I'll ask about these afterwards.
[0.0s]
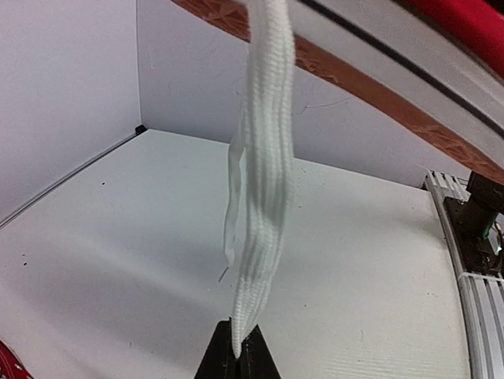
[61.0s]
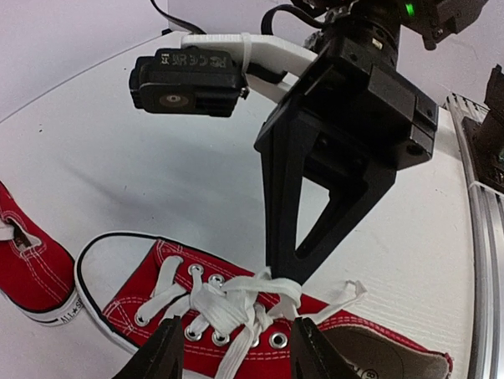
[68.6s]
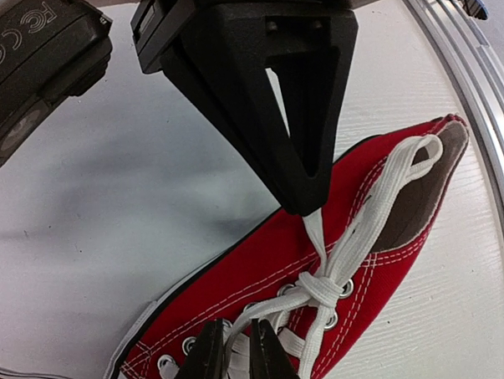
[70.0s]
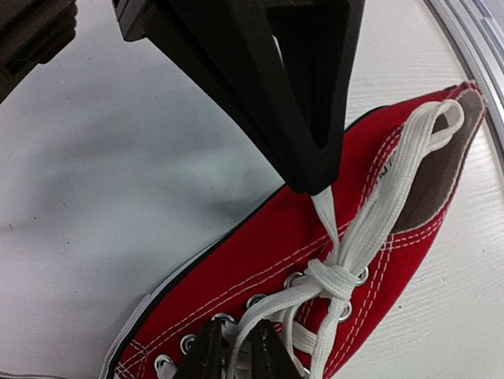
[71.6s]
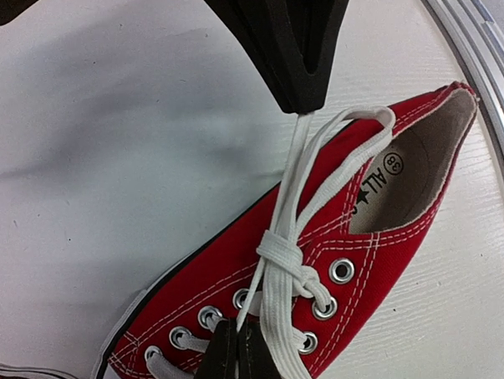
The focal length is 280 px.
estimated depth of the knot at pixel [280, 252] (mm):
95
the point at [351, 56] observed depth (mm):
189
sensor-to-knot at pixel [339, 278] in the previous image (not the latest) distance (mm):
84
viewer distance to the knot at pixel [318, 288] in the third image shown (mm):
97
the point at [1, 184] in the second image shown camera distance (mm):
204
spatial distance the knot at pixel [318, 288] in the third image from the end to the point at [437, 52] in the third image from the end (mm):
273
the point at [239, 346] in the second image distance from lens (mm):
134
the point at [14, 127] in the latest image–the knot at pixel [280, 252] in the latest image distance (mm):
226
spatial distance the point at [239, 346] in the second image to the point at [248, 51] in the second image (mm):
150
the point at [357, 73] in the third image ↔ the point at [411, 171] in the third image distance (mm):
135
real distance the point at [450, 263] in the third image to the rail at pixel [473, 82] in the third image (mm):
177
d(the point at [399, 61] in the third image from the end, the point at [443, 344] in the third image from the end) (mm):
233
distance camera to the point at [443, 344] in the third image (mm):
149
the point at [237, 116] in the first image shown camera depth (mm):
654
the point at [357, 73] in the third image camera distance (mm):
209
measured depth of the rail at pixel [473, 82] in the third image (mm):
206
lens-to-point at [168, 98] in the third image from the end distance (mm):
193
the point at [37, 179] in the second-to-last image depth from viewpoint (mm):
152
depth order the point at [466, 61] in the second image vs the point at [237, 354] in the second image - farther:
point at [466, 61] in the second image
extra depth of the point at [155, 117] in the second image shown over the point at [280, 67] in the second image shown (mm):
229
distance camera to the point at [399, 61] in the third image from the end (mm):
217
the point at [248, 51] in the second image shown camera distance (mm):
128
